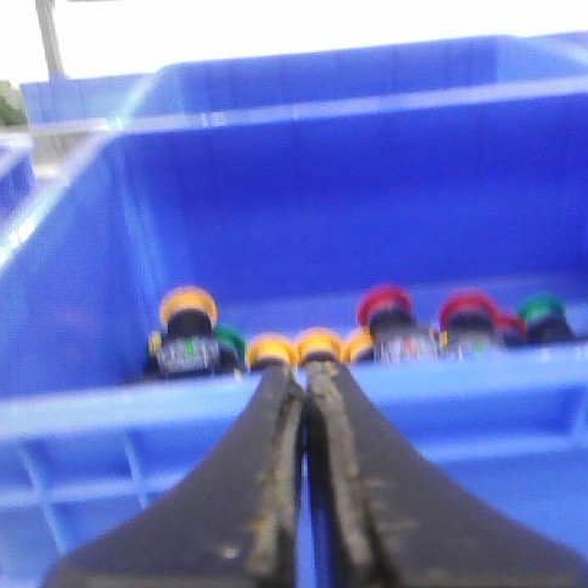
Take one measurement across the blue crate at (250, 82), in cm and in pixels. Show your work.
Actual size ≈ 5.5 cm
Edge pixels: (367, 48), (372, 94)
Apparent size = √((372 − 367)² + (94 − 48)²) = 46 px
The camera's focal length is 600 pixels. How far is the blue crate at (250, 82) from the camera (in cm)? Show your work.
Depth = focal length × actual size / apparent size = 600 × 5.5 / 46 = 71.7 cm
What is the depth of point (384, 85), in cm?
75.4
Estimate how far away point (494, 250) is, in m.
0.498
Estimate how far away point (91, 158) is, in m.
0.391
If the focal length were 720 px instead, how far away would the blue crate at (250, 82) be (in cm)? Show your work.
Depth = focal length × actual size / apparent size = 720 × 5.5 / 46 = 86.1 cm
